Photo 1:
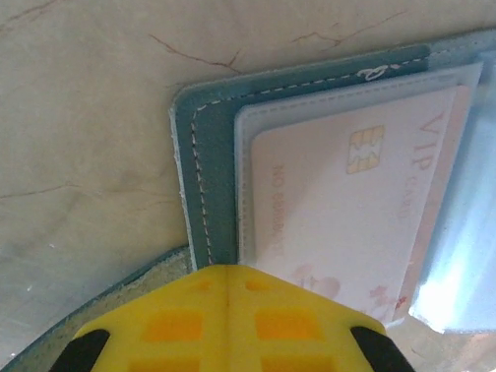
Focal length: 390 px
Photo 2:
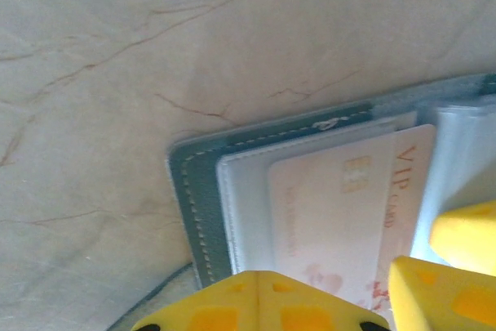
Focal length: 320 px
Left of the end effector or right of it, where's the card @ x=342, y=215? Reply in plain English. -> The card @ x=342, y=215 lies to the gripper's right.
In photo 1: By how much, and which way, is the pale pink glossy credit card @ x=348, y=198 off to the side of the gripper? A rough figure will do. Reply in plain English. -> The sideways correction needed to align the end effector with the pale pink glossy credit card @ x=348, y=198 is 3 centimetres right.
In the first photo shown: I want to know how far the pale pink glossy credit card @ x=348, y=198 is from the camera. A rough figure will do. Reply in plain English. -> Seen from the camera, the pale pink glossy credit card @ x=348, y=198 lies at a depth of 9 centimetres.
